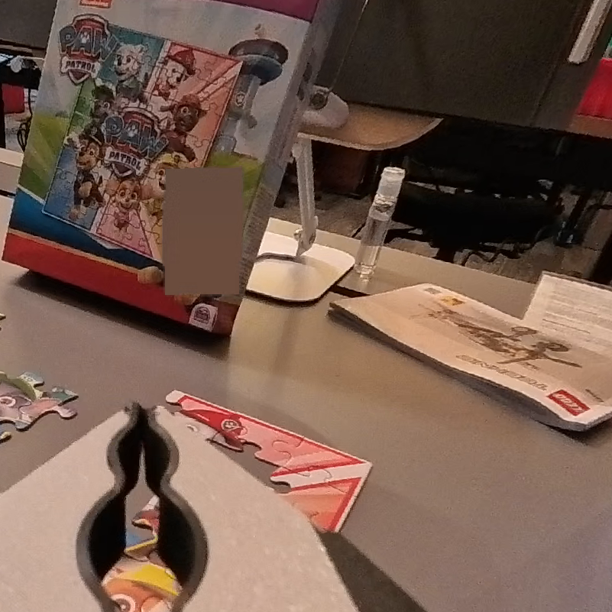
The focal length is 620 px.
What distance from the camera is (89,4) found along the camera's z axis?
44.4 cm

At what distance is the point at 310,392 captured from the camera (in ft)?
1.279

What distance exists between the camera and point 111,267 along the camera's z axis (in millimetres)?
422

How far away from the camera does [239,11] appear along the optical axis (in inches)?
16.50

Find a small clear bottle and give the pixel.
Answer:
(377, 217)

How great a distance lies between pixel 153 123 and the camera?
0.425m

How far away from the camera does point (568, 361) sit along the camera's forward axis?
19.16 inches

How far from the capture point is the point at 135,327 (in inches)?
16.56

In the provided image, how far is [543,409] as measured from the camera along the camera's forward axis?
418 millimetres

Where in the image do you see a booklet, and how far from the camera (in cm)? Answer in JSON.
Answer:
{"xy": [500, 351], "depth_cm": 48.7}
